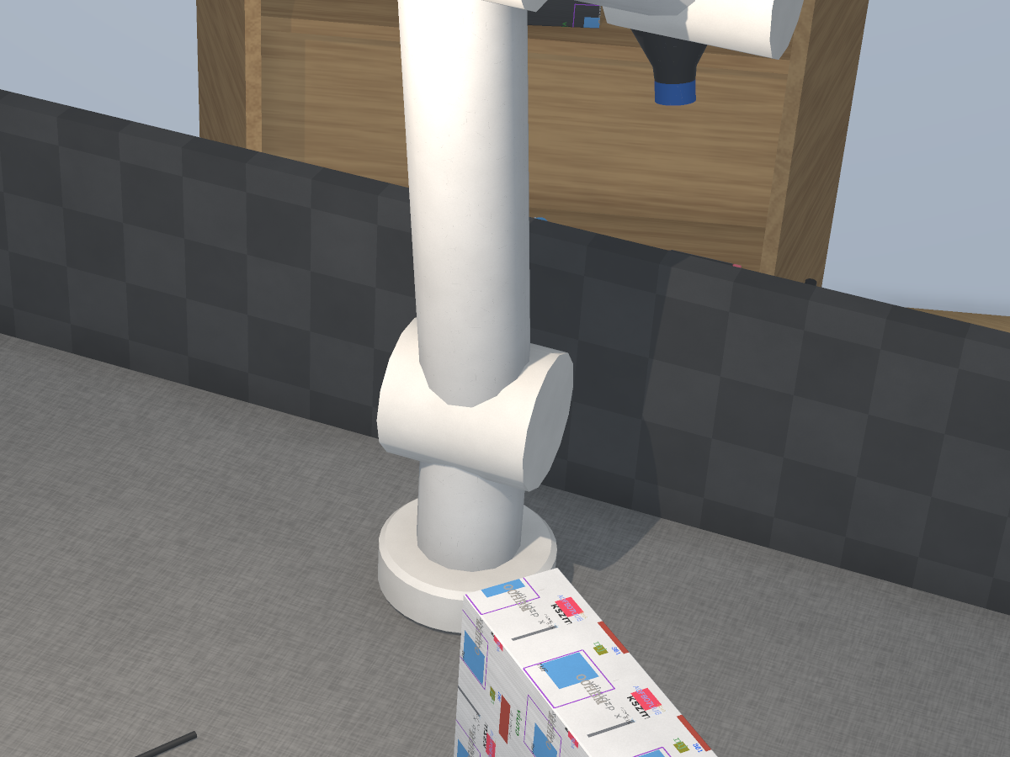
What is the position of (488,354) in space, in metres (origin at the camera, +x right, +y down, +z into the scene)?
(-0.010, -0.014, 1.233)

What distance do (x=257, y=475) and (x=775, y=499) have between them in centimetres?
36.6

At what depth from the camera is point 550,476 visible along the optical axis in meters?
1.475

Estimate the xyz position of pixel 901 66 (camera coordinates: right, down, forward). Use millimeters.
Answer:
(626, -492, 3263)

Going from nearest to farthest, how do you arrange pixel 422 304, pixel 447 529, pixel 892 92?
pixel 422 304, pixel 447 529, pixel 892 92

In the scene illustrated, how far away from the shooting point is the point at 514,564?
1.346 m

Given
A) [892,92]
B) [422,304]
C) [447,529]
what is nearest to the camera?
[422,304]

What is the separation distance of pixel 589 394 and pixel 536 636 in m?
0.366

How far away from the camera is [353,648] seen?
132.0 centimetres

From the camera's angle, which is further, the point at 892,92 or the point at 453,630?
the point at 892,92

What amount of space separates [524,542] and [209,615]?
0.211 meters

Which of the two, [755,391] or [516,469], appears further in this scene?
[755,391]

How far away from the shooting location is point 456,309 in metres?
1.208

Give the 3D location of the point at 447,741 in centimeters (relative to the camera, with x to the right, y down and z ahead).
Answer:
(-3.5, 22.0, 125.4)

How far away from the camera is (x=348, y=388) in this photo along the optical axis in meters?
1.504

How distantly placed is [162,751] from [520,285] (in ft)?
1.147

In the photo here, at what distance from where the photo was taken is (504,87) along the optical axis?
1.107 meters

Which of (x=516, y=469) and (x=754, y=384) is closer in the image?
(x=516, y=469)

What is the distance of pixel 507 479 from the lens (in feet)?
4.192

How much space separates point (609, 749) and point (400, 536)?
37.7 centimetres

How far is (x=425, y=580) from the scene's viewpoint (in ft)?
4.353

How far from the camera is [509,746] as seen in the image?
3.605 ft

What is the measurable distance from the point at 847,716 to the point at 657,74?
48.7 cm
